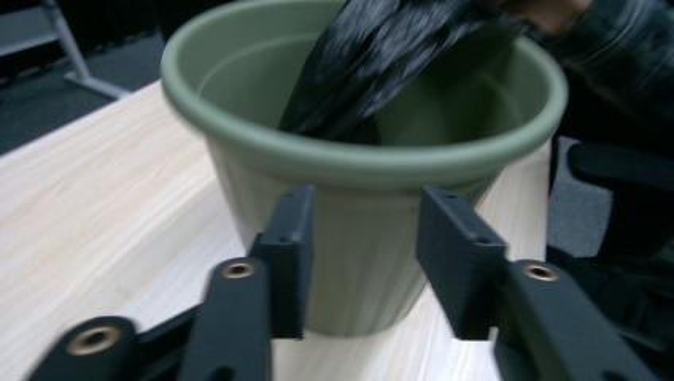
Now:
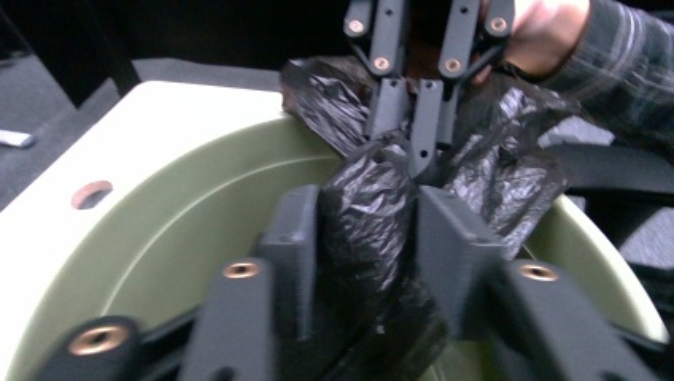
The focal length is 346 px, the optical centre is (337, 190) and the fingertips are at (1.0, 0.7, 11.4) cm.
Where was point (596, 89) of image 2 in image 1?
[607, 52]
